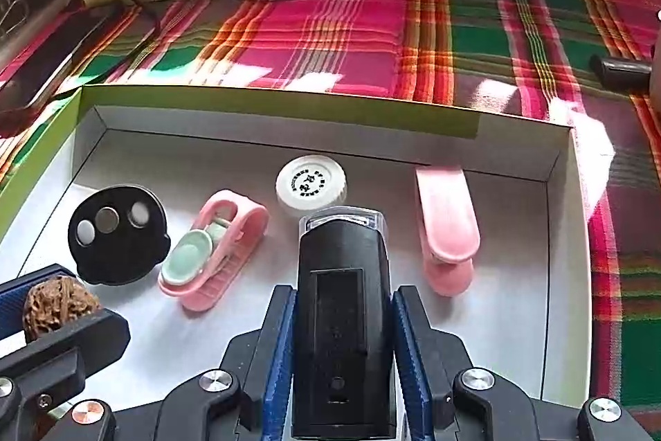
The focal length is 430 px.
**If you numbered the white round cap at 311,182 and the plain pink clip at 446,223 from left to right, which would get number 1: the plain pink clip at 446,223 or the white round cap at 311,182? Format: JSON**
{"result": "the white round cap"}

**Trimming the picture from its left side, which would disappear sooner: the plain pink clip at 446,223 or the pink-and-mint clip at 212,251? Format: JSON**
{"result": "the pink-and-mint clip"}

**If the robot shifts sideways to the camera's left, does it go toward or away from the pink-and-mint clip at 212,251? Format: JSON**
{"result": "toward"}

